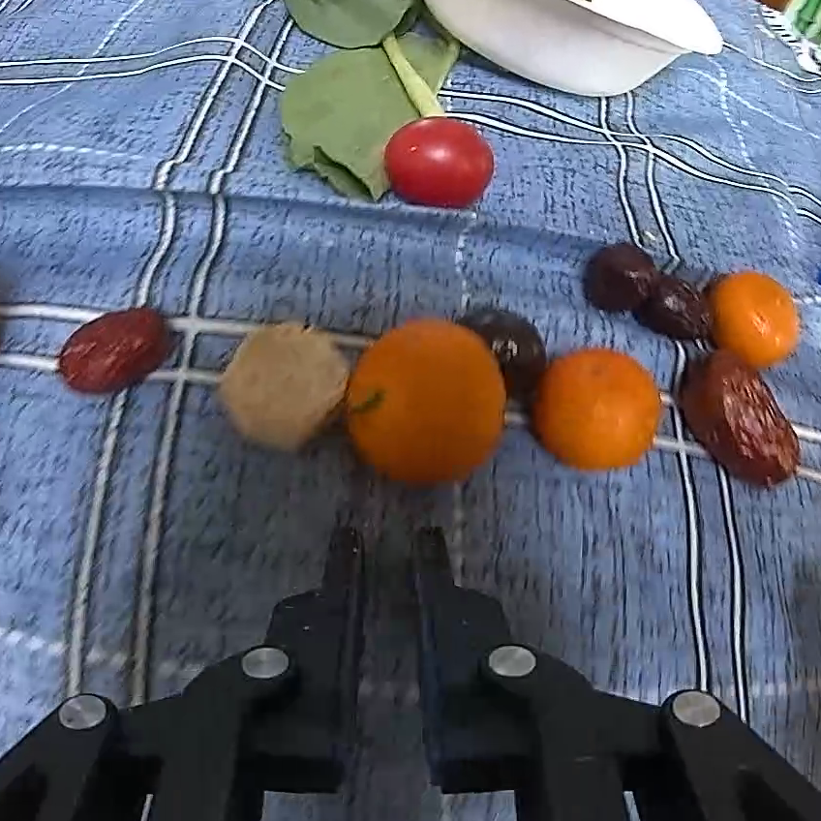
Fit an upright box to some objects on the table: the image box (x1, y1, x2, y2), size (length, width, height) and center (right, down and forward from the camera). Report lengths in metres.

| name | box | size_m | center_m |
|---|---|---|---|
| orange fruit | [346, 319, 506, 484] | [0.032, 0.032, 0.030] | [0.002, 0.002, 0.133] |
| orange fruit | [532, 349, 661, 471] | [0.029, 0.027, 0.025] | [0.043, 0.003, 0.144] |
| red cherry tomato | [384, 116, 494, 208] | [0.031, 0.021, 0.025] | [0.008, -0.071, 0.170] |

